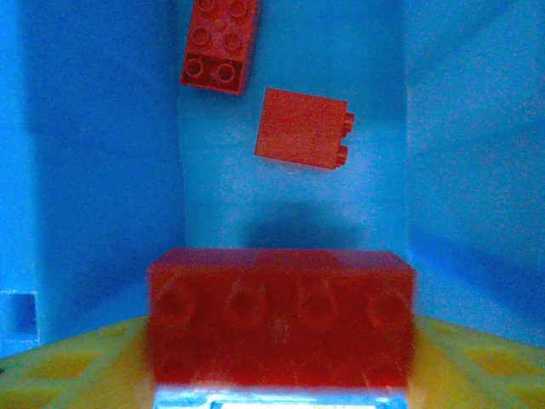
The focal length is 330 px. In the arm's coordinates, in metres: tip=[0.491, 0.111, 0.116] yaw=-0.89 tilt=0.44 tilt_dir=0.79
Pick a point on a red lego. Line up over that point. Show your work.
Red lego: pixel (301, 319)
Where the gripper would land: (278, 331)
Gap right in the picture ~ 0.006 m
Gap up in the picture ~ 0.008 m
Picture right, in the arm's axes = (cos(yaw), sin(yaw)) = (cos(-0.89), sin(-0.89)) = (0.629, -0.777)
Picture up, in the arm's axes = (-sin(yaw), cos(yaw)) = (0.777, 0.629)
Move = gap right * picture right + gap up * picture up = 0.006 * (0.629, -0.777) + 0.008 * (0.777, 0.629) = (0.010, 0.000) m
New position = tip + move = (0.491, 0.111) + (0.010, 0.000) = (0.501, 0.111) m
Length of the move = sqrt(0.010**2 + 0.000**2) = 0.010 m
Lined up before moving (within 0.02 m)? 0.010 < 0.02, so yes
